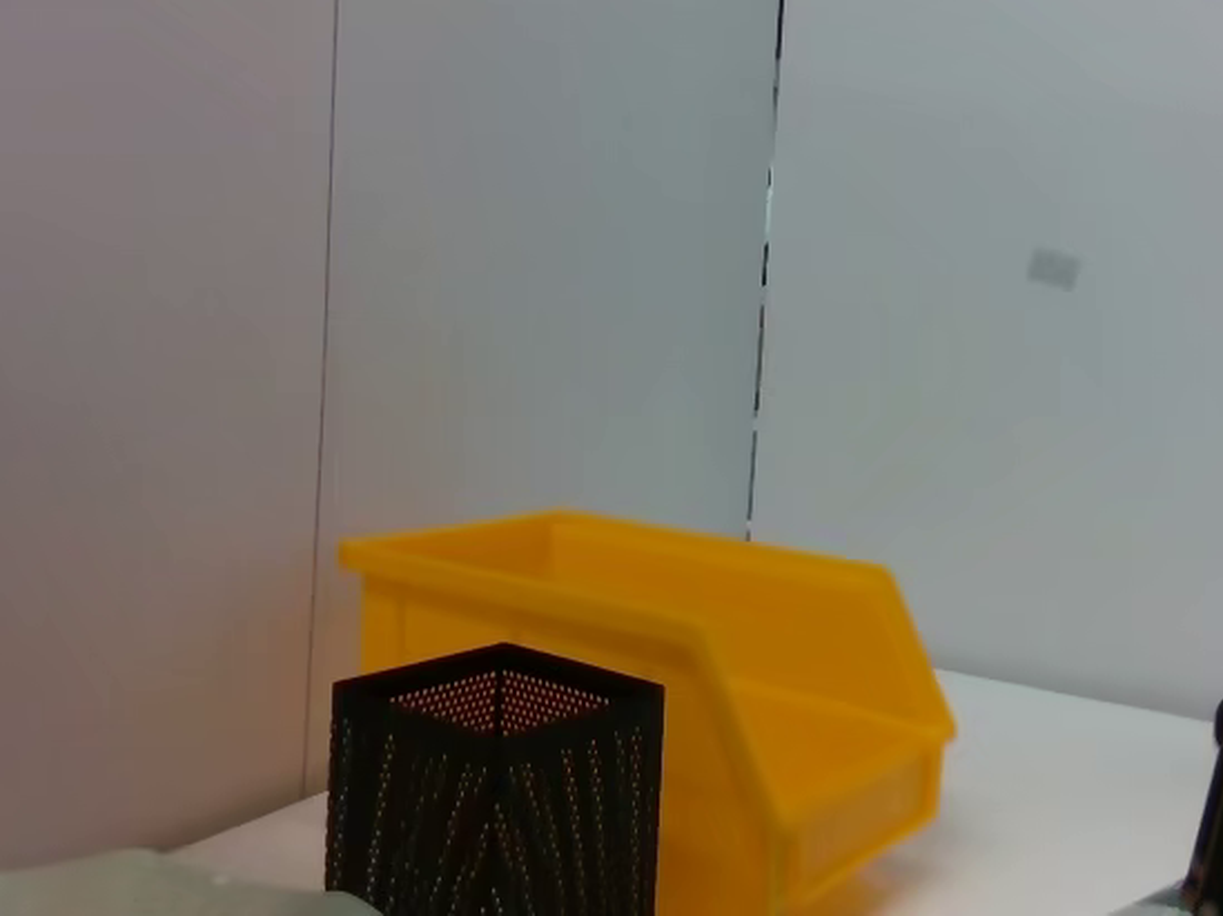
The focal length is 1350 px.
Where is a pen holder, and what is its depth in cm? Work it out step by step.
Position in the image: (493, 785)
Edge pixels: (330, 776), (660, 786)
Apparent size = sqrt((660 - 330)^2 + (786 - 776)^2) = 330 px
Actual size ≈ 9.6 cm
Depth = focal length * actual size / apparent size = 1350 * 9.6 / 330 = 39.3 cm
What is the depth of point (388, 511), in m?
0.64
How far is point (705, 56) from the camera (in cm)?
86.3
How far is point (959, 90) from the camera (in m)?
0.88
